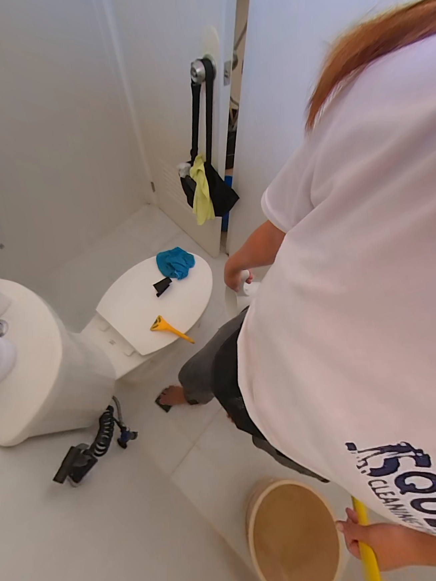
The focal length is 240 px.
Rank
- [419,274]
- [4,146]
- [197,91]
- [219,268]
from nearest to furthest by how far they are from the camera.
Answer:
[419,274]
[197,91]
[4,146]
[219,268]

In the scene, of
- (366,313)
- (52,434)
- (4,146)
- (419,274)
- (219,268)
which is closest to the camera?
(419,274)

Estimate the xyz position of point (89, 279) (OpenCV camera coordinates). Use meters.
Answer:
(-0.763, -0.068, 1.450)

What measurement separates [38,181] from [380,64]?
4.245 ft

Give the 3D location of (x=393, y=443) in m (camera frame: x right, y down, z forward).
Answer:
(0.120, 0.105, 0.167)

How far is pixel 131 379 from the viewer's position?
111.8 cm

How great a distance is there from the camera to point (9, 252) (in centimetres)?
117.6

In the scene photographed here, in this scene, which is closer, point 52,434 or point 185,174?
point 52,434

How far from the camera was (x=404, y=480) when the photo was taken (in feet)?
0.535

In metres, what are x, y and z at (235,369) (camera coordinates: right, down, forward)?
(0.028, 0.130, 0.404)

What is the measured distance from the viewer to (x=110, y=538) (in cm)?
74.8

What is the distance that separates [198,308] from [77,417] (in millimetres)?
491

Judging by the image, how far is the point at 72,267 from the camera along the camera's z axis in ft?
4.491

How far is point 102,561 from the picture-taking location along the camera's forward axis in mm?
696

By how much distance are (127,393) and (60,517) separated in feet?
1.402

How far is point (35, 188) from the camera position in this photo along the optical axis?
106.9cm

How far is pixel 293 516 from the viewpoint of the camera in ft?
3.041

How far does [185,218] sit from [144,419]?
112.0 cm

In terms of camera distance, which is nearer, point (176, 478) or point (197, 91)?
point (197, 91)

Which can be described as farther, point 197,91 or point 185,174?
point 185,174

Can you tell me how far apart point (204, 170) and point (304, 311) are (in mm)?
890

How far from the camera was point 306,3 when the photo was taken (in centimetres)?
71.3

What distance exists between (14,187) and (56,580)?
131.5 centimetres
